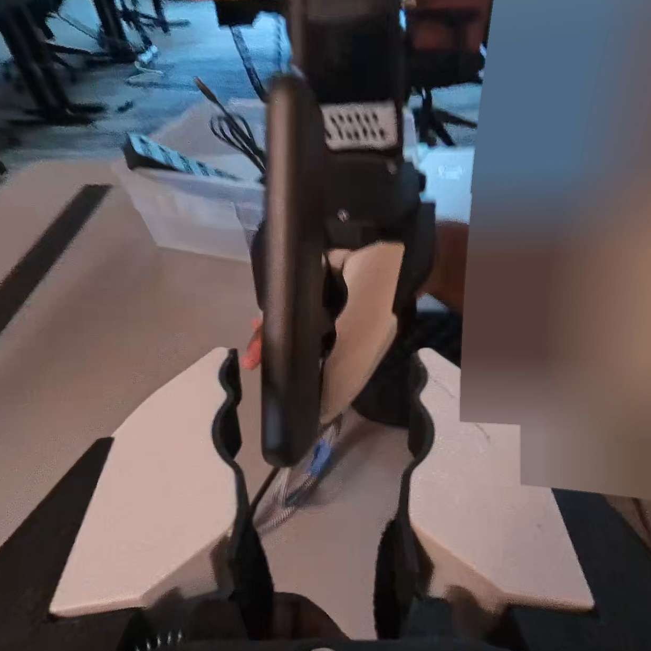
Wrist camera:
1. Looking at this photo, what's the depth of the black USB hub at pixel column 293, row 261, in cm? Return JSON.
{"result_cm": 12.9}
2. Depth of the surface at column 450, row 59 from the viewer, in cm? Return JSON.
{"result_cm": 197.2}
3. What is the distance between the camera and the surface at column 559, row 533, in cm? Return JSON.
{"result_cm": 6.6}
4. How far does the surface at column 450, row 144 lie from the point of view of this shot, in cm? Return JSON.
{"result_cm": 226.8}
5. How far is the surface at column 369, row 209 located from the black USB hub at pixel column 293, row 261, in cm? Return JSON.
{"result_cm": 10.4}
